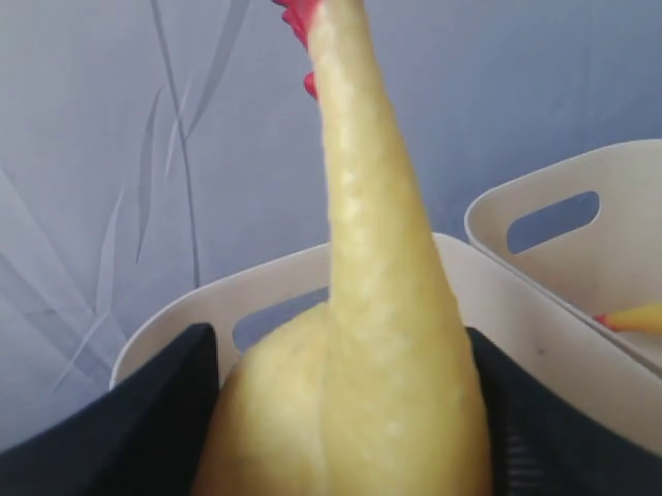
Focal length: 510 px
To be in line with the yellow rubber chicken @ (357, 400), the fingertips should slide 0.1 inches right.
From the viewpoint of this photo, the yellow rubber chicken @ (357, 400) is 3.0 inches away.
